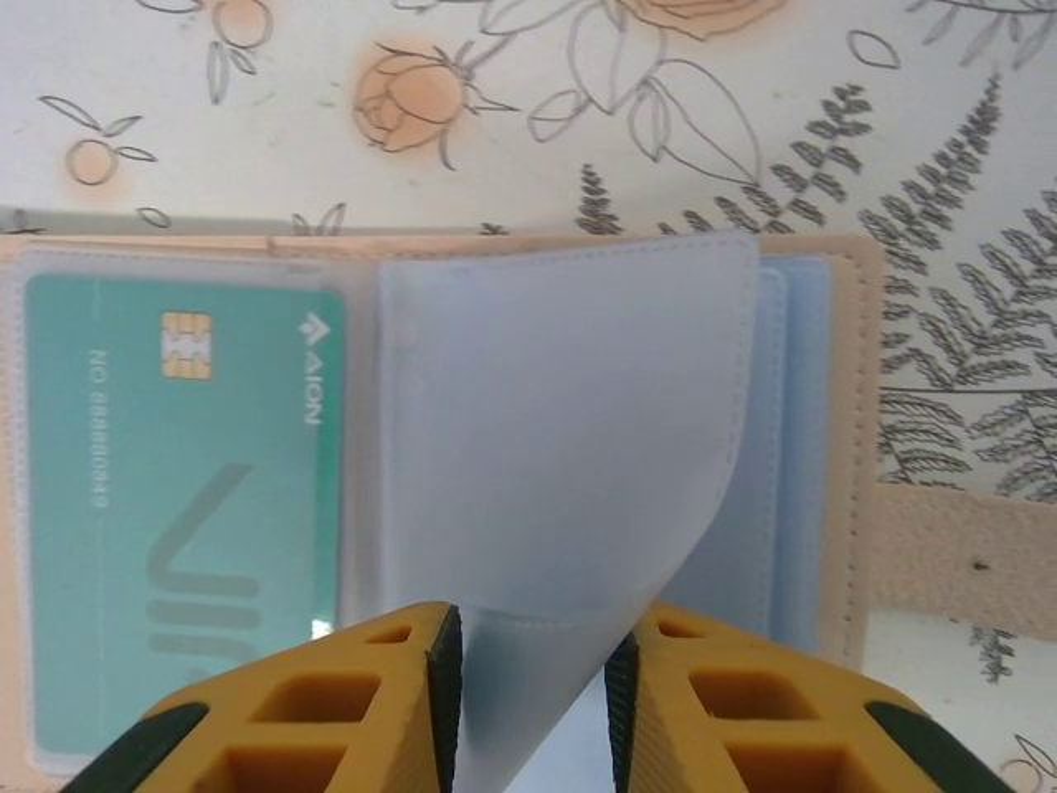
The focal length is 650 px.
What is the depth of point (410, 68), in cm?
11.1
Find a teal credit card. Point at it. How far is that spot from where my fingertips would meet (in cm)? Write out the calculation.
Where the fingertips would meet: pixel (534, 632), depth ≈ 9.4 cm
Teal credit card: pixel (185, 397), depth ≈ 11.2 cm
Forward = object depth - fingertip depth = 11.2 - 9.4 = 1.8 cm
Right of the fingertips ≈ -6.0 cm
Down from the fingertips ≈ -3.4 cm
Distance = √(forward² + right² + down²) = √(1.8² + (-6.0)² + (-3.4)²) = 7.1 cm
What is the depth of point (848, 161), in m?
0.108
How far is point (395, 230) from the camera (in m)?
0.113
